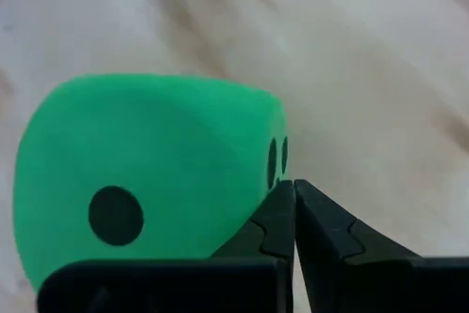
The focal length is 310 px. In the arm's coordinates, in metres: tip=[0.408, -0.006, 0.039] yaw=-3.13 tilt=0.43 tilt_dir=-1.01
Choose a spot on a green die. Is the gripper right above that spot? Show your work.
Green die: at (149, 179)
Where the gripper would land: (311, 181)
Gap right in the image: about -0.045 m
Gap up in the image: about 0.007 m
Image right, in the arm's axes = (cos(yaw), sin(yaw)) = (cos(-3.13), sin(-3.13)) = (-1.000, -0.012)
Image up, in the arm's axes = (-sin(yaw), cos(yaw)) = (0.012, -1.000)
Move = gap right * image right + gap up * image up = -0.045 * (-1.000, -0.012) + 0.007 * (0.012, -1.000) = (0.045, -0.006) m
Goal = tip + move = (0.408, -0.006) + (0.045, -0.006) = (0.453, -0.012) m
Length of the move = sqrt(0.045^2 + (-0.006)^2) = 0.045 m
Lined up (within 0.02 m)? 0.045 >= 0.02, so no
